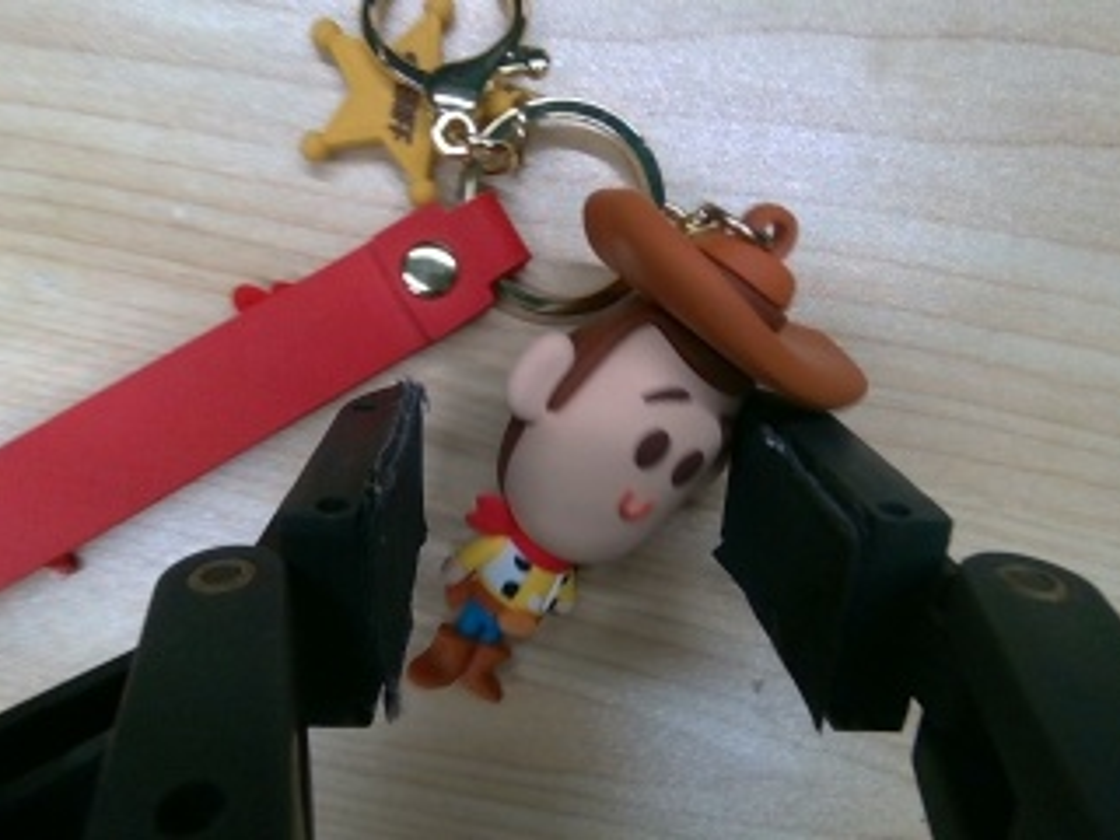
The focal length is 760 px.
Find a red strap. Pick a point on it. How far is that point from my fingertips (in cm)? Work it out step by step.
Where the fingertips would meet: at (573, 464), depth ≈ 11.2 cm
Red strap: at (155, 435), depth ≈ 10.3 cm
Ahead = object depth − fingertip depth = 10.3 − 11.2 = -0.9 cm
Right of the fingertips ≈ -5.7 cm
Down from the fingertips ≈ -0.4 cm
Total distance = √(ahead² + right² + down²) = √((-0.9)² + (-5.7)² + (-0.4)²) = 5.8 cm
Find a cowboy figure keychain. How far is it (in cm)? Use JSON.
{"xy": [614, 456], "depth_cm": 8.3}
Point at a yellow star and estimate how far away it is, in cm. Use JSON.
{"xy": [386, 113], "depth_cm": 10.7}
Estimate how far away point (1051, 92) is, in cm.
11.3
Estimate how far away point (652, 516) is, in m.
0.087
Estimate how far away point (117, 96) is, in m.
0.108
